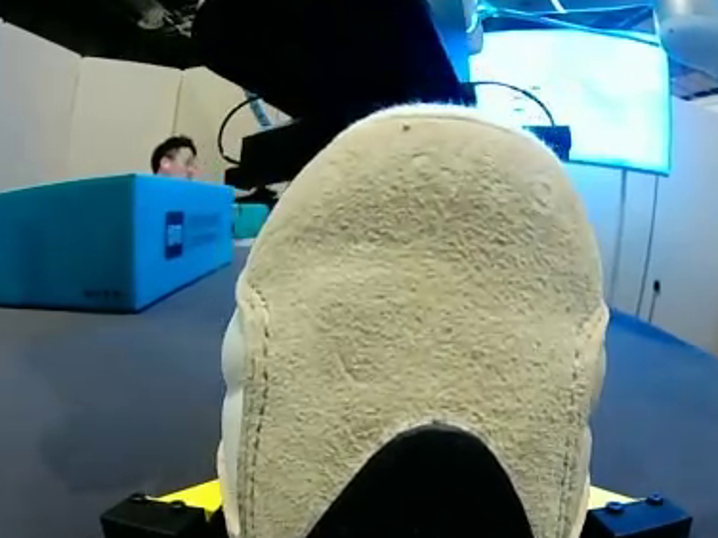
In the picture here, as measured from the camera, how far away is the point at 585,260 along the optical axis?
6.9 centimetres

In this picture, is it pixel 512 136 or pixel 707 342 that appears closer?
pixel 512 136

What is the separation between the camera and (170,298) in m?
0.439

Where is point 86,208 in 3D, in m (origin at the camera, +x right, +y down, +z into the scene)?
(-0.282, -0.072, 0.347)

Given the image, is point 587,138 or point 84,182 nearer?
point 84,182

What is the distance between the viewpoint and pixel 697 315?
6.411 feet

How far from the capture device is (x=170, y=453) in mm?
156

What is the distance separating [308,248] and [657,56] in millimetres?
1924

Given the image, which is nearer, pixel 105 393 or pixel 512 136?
pixel 512 136

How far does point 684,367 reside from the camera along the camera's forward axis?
29.3cm

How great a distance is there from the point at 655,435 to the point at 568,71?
1.776 m

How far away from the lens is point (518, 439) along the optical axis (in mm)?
61

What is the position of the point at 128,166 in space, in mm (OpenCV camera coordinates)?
(-1550, -729, 2352)

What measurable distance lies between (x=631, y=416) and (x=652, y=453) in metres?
0.046

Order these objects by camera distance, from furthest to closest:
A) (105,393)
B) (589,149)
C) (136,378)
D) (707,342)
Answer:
(707,342) > (589,149) > (136,378) > (105,393)

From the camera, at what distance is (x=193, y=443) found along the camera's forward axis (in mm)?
166

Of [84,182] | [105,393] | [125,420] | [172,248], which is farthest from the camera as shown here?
[172,248]

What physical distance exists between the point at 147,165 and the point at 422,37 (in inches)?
114.24

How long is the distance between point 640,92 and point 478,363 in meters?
1.827

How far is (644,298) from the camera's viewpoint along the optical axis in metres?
2.033

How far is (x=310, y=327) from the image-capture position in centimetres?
7.0

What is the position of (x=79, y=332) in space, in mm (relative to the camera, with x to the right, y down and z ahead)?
(-258, 48, 302)
